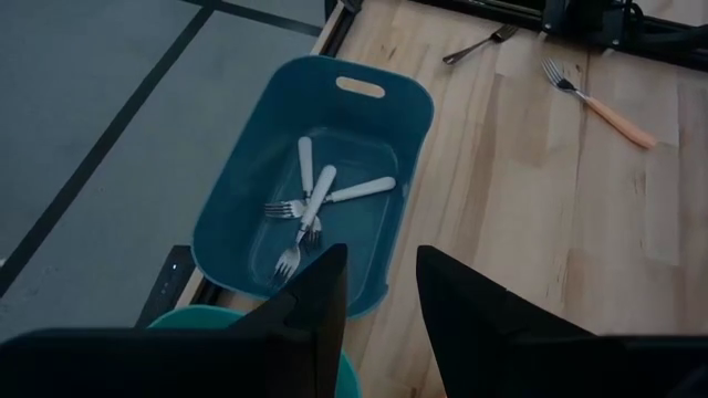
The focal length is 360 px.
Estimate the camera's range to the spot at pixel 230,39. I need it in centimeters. 173.7 centimeters or so.
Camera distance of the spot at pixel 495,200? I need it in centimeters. 47.2 centimeters from the camera.
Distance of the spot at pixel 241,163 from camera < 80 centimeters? yes
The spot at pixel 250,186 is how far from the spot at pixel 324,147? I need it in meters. approx 0.131 meters
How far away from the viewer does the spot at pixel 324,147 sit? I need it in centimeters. About 49.6 centimeters from the camera.
